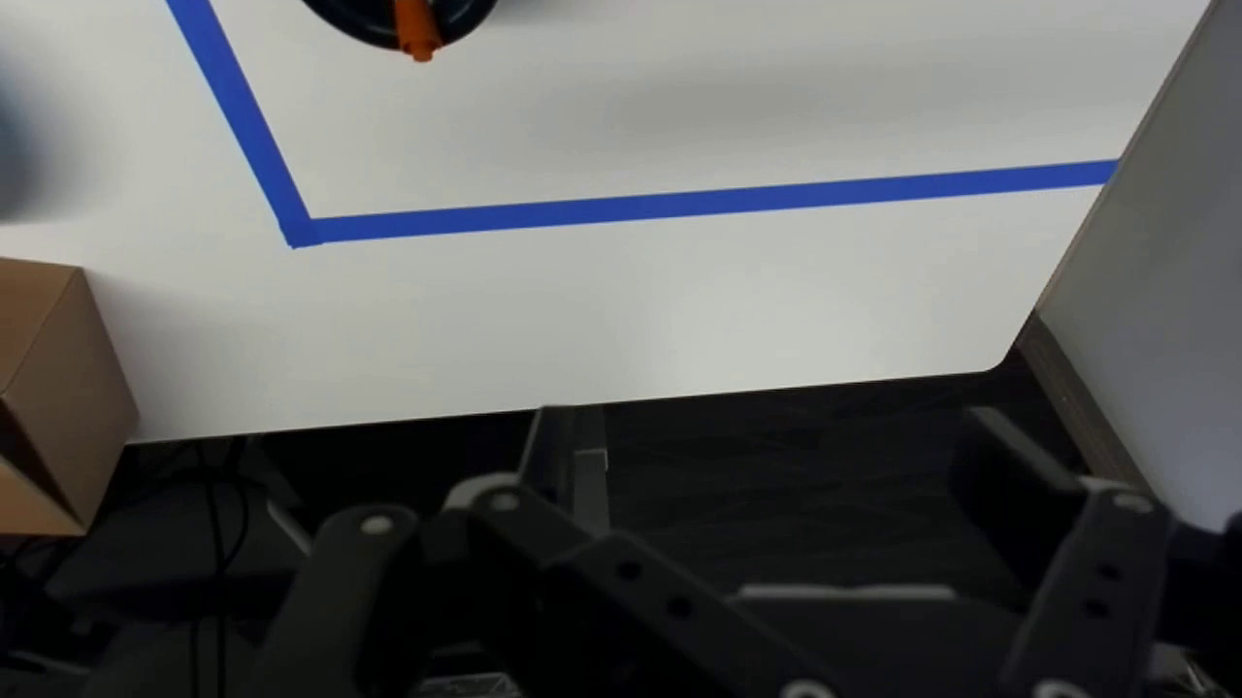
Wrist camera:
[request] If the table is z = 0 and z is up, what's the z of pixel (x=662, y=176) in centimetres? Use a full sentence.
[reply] Pixel (x=662, y=176) is 0.0 cm above the table.
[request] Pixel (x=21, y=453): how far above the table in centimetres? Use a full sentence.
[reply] Measured up from the table, pixel (x=21, y=453) is at 13.4 cm.
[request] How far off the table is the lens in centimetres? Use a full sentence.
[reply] The camera is 42.4 cm above the table.
